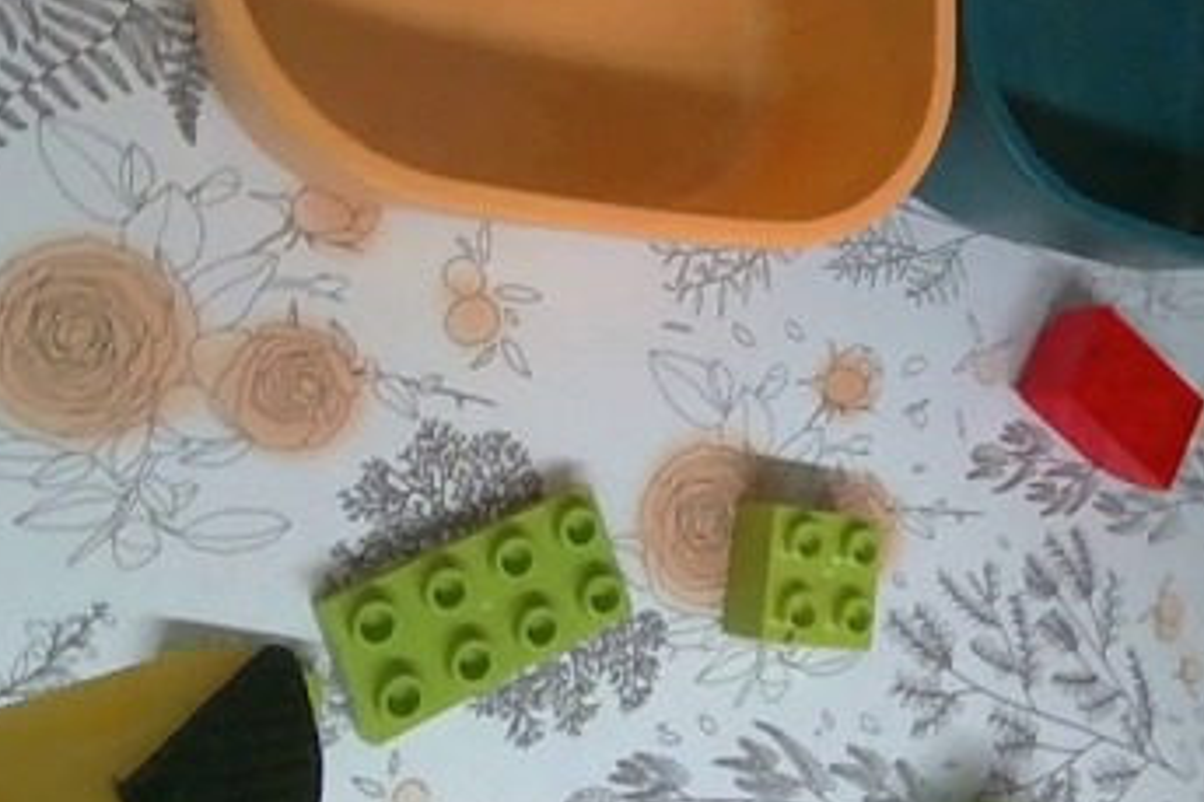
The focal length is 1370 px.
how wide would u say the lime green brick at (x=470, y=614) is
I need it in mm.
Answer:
about 31 mm
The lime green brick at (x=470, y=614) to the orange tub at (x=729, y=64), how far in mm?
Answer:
about 148 mm
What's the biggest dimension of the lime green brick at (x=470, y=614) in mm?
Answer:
about 63 mm
